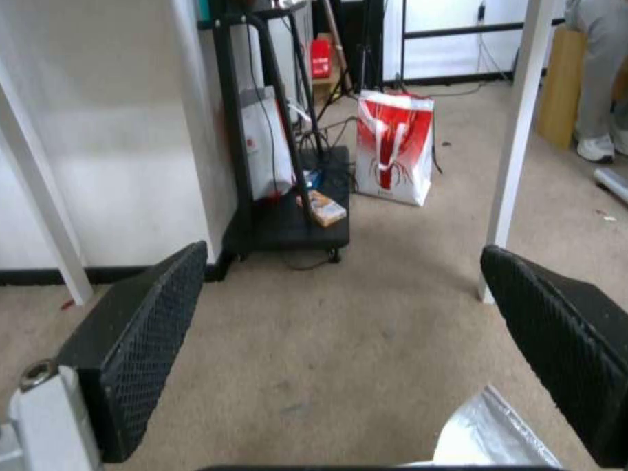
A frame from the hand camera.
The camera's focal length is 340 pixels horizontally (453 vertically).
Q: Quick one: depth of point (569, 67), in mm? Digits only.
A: 1530
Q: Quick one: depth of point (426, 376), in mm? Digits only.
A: 750
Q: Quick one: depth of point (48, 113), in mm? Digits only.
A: 892
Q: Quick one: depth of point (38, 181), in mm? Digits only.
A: 895
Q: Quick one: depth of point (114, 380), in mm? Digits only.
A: 67
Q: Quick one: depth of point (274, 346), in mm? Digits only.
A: 853
